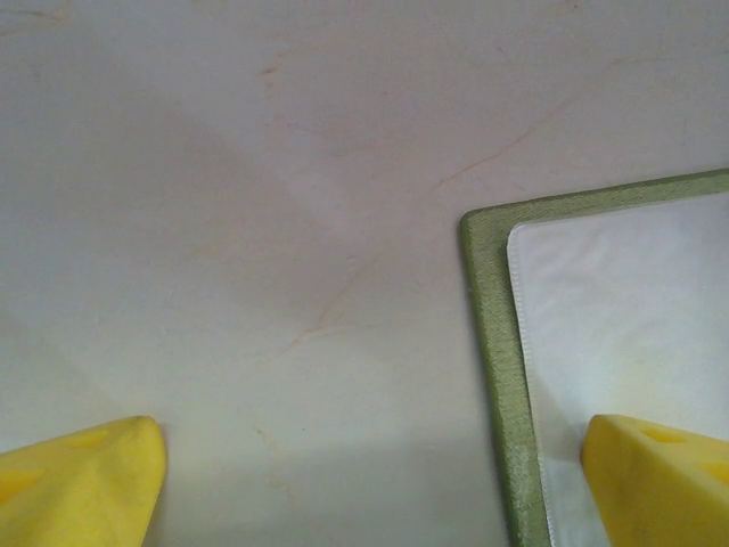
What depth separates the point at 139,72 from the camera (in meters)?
0.10

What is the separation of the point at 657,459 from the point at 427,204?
0.06 meters

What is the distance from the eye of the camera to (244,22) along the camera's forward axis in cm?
9.9

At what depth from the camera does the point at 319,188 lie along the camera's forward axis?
98mm

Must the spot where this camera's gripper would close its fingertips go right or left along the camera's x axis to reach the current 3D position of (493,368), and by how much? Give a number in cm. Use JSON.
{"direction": "right", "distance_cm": 2.7}

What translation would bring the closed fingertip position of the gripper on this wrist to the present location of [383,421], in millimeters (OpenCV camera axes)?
(2, -3, 3)

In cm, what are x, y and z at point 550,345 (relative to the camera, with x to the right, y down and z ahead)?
(4.1, 1.6, 9.8)

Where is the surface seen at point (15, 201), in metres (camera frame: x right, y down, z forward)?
(-0.076, -0.015, 0.096)

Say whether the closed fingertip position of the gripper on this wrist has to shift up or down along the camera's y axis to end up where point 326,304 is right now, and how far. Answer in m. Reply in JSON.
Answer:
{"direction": "up", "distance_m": 0.028}

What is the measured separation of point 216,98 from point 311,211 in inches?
1.28

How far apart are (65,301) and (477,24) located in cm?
11.0

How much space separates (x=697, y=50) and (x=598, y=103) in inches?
1.05

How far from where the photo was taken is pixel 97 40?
98 millimetres

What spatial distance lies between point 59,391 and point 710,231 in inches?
5.81

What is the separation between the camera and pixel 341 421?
96 millimetres

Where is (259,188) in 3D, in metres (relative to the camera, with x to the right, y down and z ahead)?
(-0.023, -0.018, 0.098)

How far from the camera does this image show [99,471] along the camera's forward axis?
75mm

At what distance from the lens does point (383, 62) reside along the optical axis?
10.0 centimetres

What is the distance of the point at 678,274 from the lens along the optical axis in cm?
10.0

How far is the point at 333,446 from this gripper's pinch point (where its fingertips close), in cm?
0.9

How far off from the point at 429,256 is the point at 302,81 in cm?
4.8

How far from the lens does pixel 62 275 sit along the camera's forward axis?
96 millimetres
